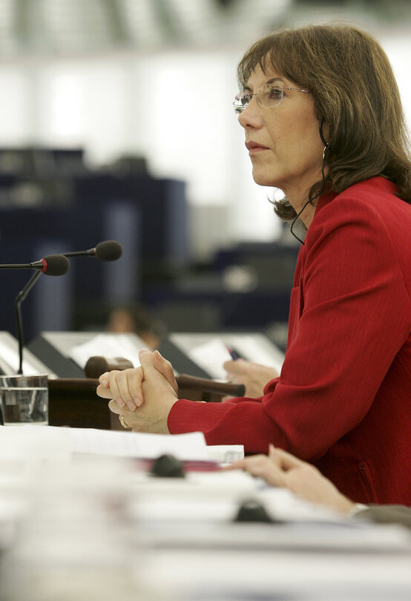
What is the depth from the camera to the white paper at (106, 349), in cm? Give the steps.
Edge pixels: (71, 348), (144, 348)
Actual size parallel to the image plane ~ 11.9 cm
Apparent size = 144 - 71 = 73 px
Focal length ~ 2560 px
Depth = focal length * actual size / apparent size = 2560 * 11.9 / 73 = 417.3 cm
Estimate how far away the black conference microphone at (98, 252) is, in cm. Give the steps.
Edge pixels: (63, 254), (122, 253)
Actual size parallel to the image plane ~ 9.0 cm
Apparent size = sqrt((122 - 63)**2 + (254 - 253)**2) = 59 px
Depth = focal length * actual size / apparent size = 2560 * 9.0 / 59 = 390.5 cm
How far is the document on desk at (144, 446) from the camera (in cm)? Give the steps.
Edge pixels: (72, 442), (205, 447)
Actual size parallel to the image plane ~ 17.0 cm
Apparent size = sqrt((205 - 72)**2 + (447 - 442)**2) = 133 px
Depth = focal length * actual size / apparent size = 2560 * 17.0 / 133 = 327.2 cm
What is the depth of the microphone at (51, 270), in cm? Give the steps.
Edge pixels: (68, 258), (18, 372)
Actual size parallel to the image plane ~ 18.7 cm
Apparent size = sqrt((68 - 18)**2 + (372 - 258)**2) = 124 px
Depth = focal length * actual size / apparent size = 2560 * 18.7 / 124 = 386.1 cm
